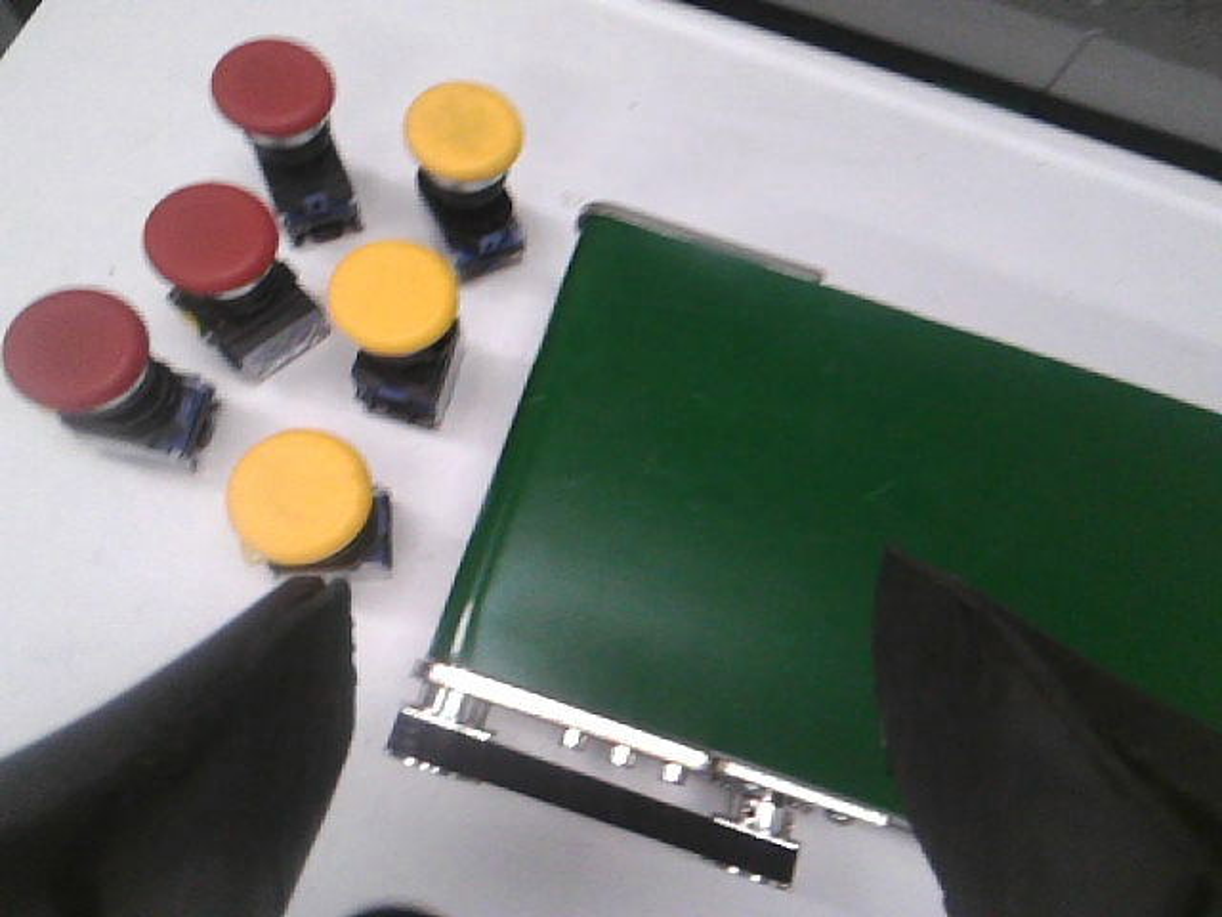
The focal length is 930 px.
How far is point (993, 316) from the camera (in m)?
0.379
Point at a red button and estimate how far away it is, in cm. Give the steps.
Location: (79, 344)
Opposite edges: (76, 289), (76, 411)
Size in pixels = 411 - 289 = 122 px
Physical size ~ 3.6 cm
Depth = focal length * physical size / size in pixels = 930 * 3.6 / 122 = 27.4 cm
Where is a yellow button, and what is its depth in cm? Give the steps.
Location: (302, 486)
Opposite edges: (228, 497), (373, 497)
Size in pixels = 373 - 228 = 145 px
Physical size ~ 3.8 cm
Depth = focal length * physical size / size in pixels = 930 * 3.8 / 145 = 24.4 cm
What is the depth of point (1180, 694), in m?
0.267
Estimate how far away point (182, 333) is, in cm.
34.2
